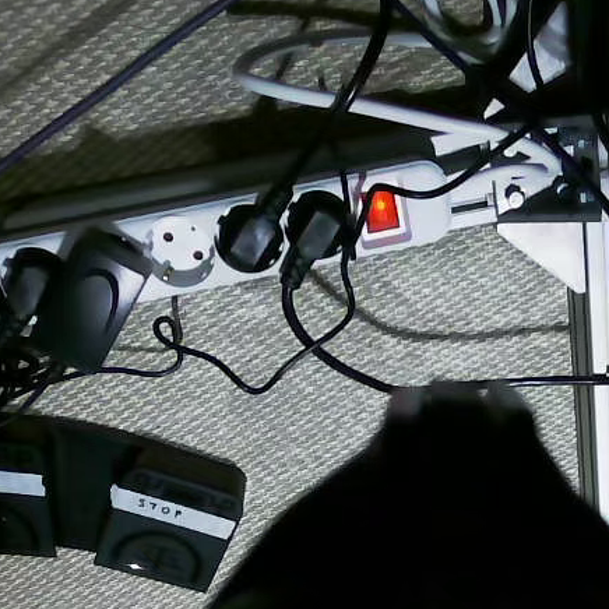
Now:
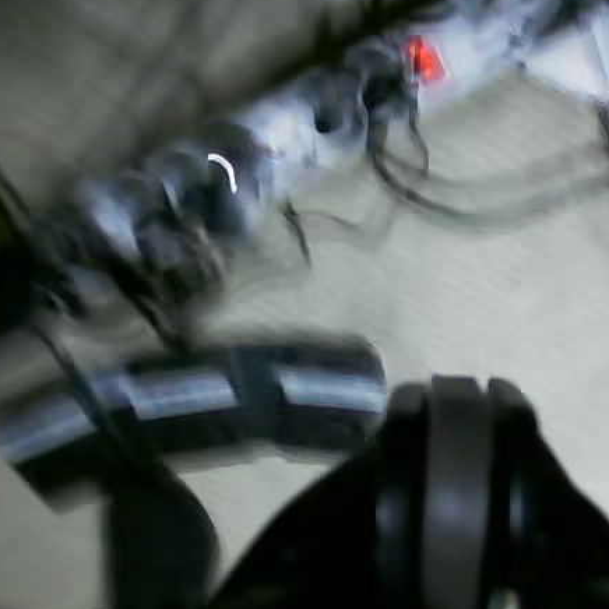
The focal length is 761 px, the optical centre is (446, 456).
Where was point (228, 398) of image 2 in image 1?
[35, 485]
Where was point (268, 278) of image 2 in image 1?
[121, 370]
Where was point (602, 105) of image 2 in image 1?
[577, 296]
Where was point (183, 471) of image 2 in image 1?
out of view
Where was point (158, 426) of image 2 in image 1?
out of view
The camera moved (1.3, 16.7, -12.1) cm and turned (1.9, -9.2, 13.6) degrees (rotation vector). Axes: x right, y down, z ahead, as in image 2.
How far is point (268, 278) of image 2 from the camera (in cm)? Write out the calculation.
Same point in image 1: (121, 370)
Lens distortion: small
With the camera's turn undone = (121, 370) rotated by (-1.9, 9.2, -13.6) degrees = (249, 460)
Parallax in y = 460 - 278 = 182 px
Pixels from centre = 460 - 456 = 4 px
Depth = (focal length * move down - pixels from centre * move ahead) / parallax = (761 * 16.7 - 4 * (-12.1)) / 182 = (12708.7 - (-48.4)) / 182 = 12757.1 / 182 = 70.1 cm
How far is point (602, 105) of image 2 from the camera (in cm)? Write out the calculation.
Same point in image 1: (577, 296)
Lens distortion: small
With the camera's turn undone = (577, 296) rotated by (-1.9, 9.2, -13.6) degrees = (664, 275)
Parallax in y = 275 - 105 = 170 px
Pixels from centre = 275 - 456 = -181 px
Depth = (focal length * move down - pixels from centre * move ahead) / parallax = (761 * 16.7 - (-181) * (-12.1)) / 170 = (12708.7 - 2190.1) / 170 = 10518.6 / 170 = 61.9 cm
